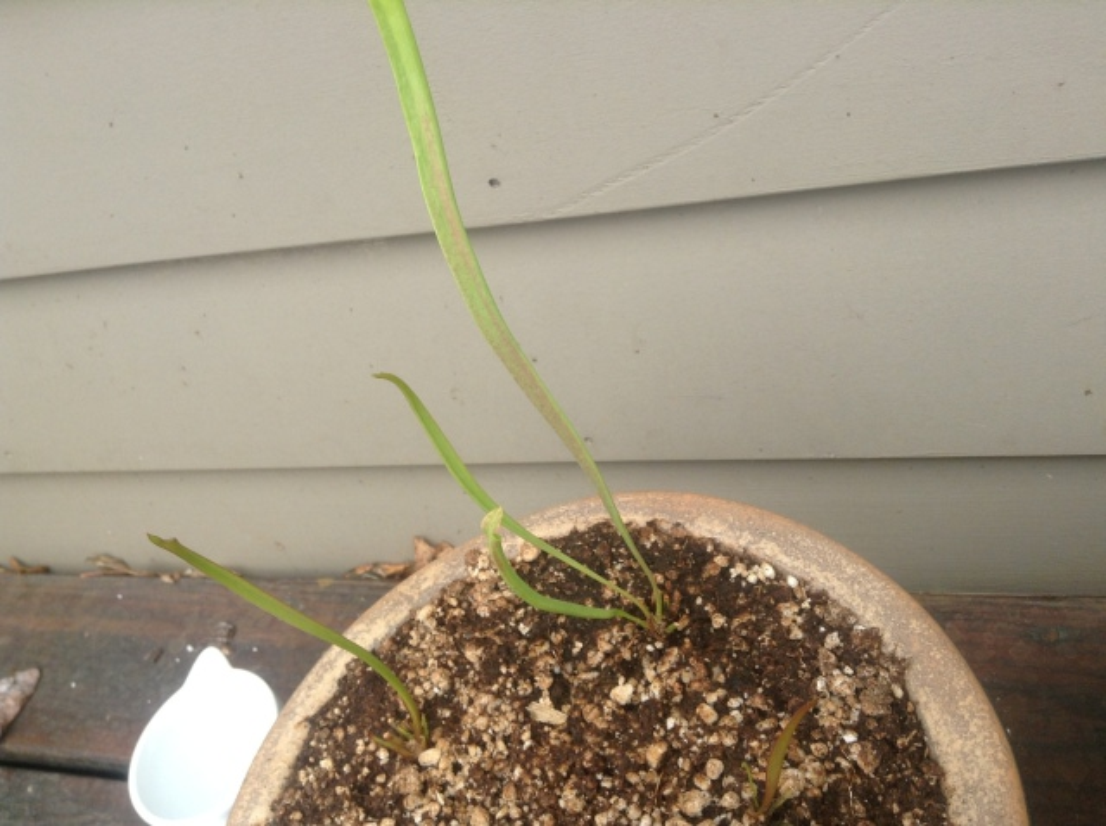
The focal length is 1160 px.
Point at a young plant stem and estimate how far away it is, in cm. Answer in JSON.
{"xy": [320, 631], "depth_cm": 36.2}
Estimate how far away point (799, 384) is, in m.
0.528
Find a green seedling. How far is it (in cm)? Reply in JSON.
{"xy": [521, 533], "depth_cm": 35.9}
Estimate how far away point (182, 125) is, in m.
0.490
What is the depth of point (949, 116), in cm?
43.7
